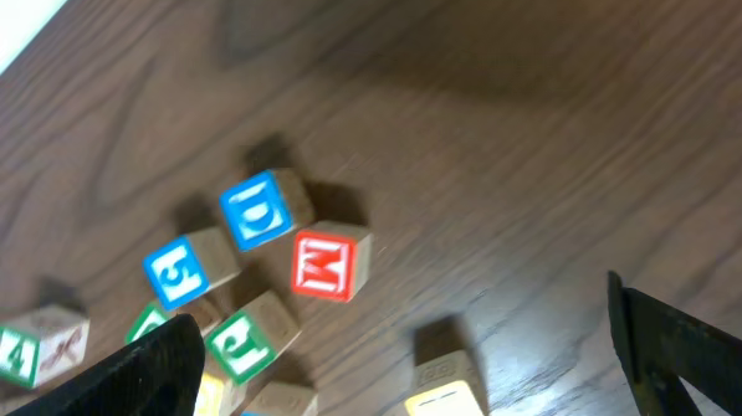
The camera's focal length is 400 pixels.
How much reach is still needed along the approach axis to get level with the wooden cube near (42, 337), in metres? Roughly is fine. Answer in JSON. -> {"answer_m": 0.10}
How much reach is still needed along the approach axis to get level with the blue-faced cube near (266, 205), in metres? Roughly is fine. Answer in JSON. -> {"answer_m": 0.10}
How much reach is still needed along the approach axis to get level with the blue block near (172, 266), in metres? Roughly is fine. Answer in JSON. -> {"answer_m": 0.10}
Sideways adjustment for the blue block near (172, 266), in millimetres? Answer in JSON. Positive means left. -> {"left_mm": 113}
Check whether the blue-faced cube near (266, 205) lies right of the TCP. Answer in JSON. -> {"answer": false}
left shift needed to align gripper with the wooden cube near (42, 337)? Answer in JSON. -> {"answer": true}
